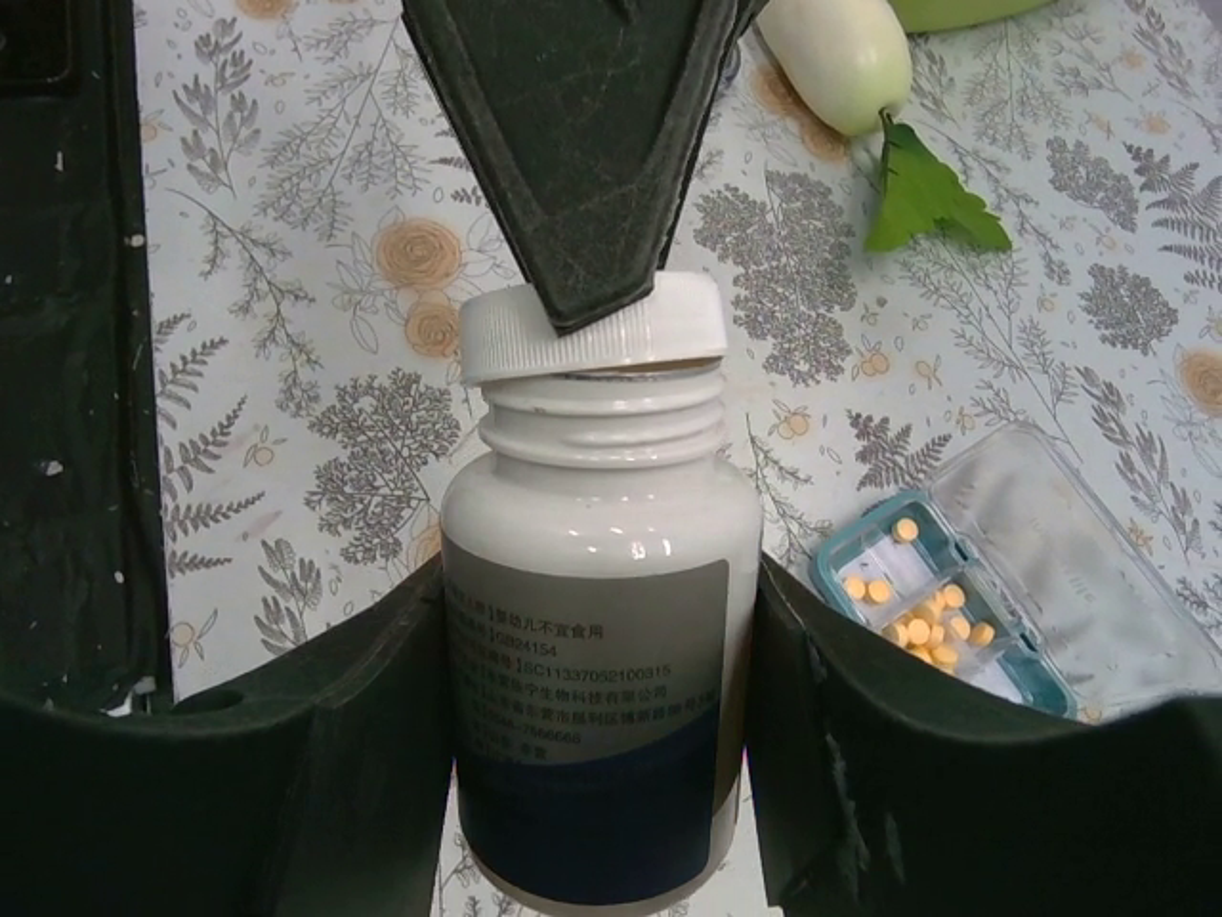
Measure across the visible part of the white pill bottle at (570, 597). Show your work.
Physical size ~ 4.5 cm
Endpoints: (447, 603), (754, 589)
Size in pixels = sqrt((754 - 447)**2 + (603 - 589)**2) = 307 px
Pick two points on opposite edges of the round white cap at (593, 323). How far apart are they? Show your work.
Physical size ~ 3.6 cm
Endpoints: (461, 339), (721, 308)
Size in pixels = sqrt((721 - 461)**2 + (339 - 308)**2) = 262 px
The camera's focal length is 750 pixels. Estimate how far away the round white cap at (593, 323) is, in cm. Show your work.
Distance = focal length * physical size / size in pixels = 750 * 3.6 / 262 = 10.3 cm
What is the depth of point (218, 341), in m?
0.312
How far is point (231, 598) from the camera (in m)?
0.277
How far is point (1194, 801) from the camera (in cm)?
3.6
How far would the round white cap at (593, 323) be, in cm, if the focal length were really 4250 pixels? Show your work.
Distance = focal length * physical size / size in pixels = 4250 * 3.6 / 262 = 58.4 cm
